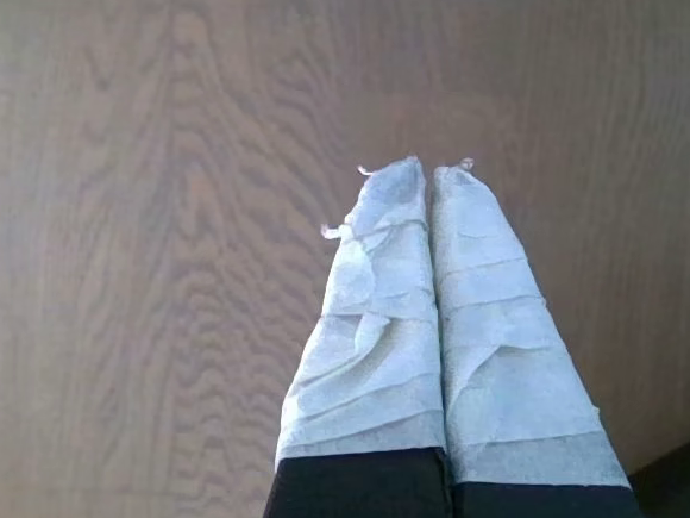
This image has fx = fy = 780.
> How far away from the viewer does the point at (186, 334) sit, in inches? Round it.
24 inches
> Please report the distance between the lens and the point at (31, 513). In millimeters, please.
641 millimeters
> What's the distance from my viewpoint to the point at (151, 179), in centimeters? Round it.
59 centimeters
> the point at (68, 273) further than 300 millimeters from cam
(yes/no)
Yes
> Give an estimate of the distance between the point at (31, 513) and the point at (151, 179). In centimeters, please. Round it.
30 centimeters
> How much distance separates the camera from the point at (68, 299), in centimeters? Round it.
61 centimeters
